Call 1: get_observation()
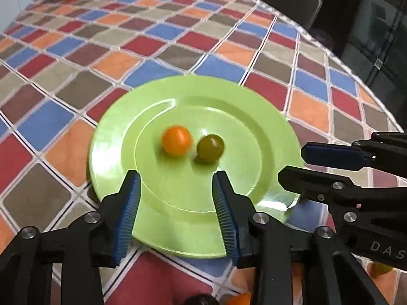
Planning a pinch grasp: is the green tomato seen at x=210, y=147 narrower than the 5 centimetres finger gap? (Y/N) Y.
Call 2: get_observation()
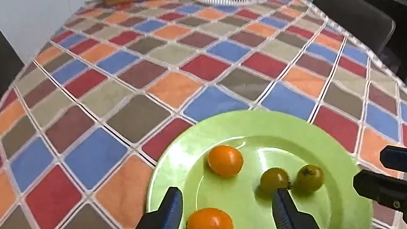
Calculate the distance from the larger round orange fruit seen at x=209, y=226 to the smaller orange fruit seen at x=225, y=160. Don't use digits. Seven centimetres.
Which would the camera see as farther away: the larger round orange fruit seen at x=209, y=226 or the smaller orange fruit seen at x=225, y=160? The smaller orange fruit.
